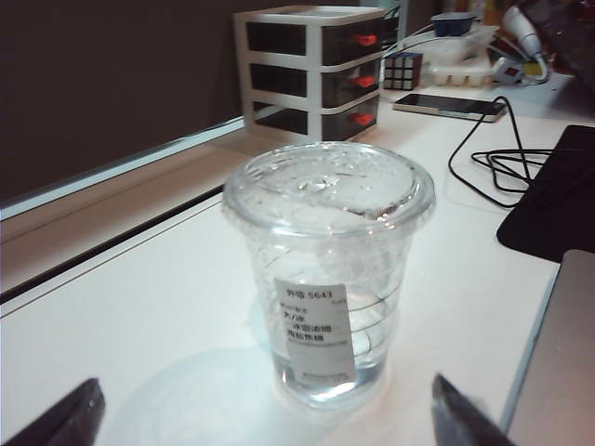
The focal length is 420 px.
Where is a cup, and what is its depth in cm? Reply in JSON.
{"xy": [327, 214], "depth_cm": 16.7}
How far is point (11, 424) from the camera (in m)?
0.227
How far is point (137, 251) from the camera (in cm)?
36.8
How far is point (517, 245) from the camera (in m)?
0.348
